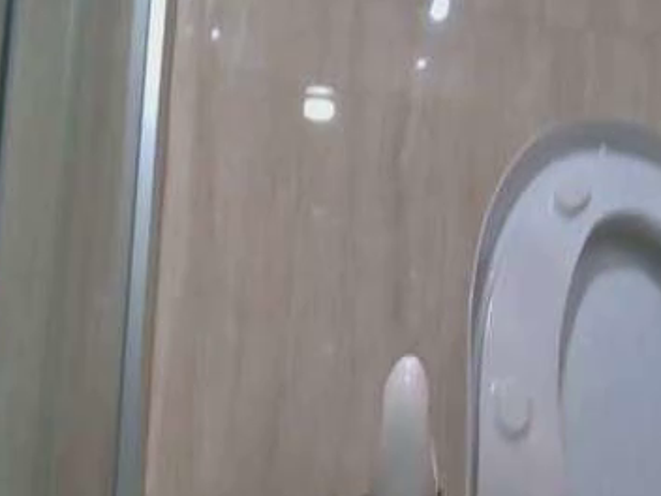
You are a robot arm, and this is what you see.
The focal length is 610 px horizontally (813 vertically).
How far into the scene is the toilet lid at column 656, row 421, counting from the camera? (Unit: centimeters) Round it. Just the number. 63
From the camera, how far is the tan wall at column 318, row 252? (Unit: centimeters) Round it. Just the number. 92
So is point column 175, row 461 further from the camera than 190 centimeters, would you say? No.
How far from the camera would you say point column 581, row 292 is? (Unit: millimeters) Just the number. 658
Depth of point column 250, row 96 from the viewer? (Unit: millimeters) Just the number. 976
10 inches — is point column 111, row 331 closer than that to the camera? No.
